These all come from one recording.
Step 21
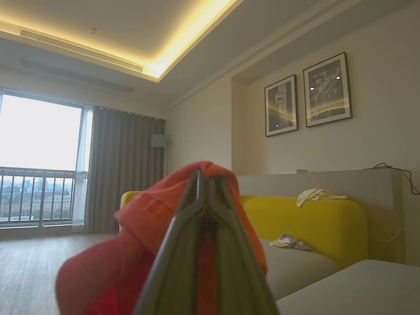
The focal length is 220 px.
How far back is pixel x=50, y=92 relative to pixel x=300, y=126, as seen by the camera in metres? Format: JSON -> {"result_m": 0.83}
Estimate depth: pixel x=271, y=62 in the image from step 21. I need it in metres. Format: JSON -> {"result_m": 2.16}
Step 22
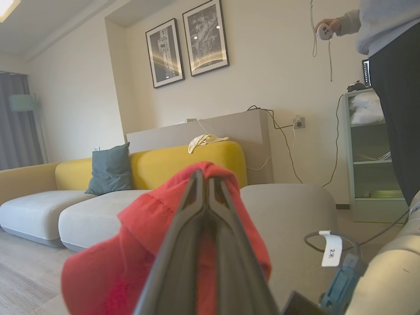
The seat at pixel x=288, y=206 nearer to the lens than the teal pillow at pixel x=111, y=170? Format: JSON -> {"result": true}
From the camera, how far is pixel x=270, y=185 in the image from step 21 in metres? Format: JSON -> {"result_m": 1.91}
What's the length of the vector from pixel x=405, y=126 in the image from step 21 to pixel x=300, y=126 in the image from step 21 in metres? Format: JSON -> {"result_m": 0.77}
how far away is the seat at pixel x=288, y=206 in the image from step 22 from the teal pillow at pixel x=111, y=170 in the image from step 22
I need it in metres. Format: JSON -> {"result_m": 1.43}
